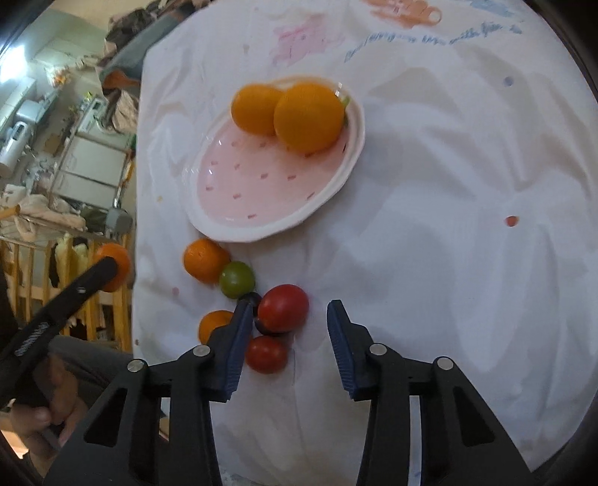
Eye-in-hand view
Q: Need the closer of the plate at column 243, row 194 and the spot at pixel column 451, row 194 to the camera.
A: The spot at pixel column 451, row 194.
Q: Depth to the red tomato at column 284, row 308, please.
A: 14.3 cm.
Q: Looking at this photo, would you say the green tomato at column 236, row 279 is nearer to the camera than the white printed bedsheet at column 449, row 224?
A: No.
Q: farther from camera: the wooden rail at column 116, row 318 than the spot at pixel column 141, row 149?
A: Yes.
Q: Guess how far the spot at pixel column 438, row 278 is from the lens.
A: 10.9 cm.
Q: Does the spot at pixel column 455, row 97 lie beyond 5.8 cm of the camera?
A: Yes.
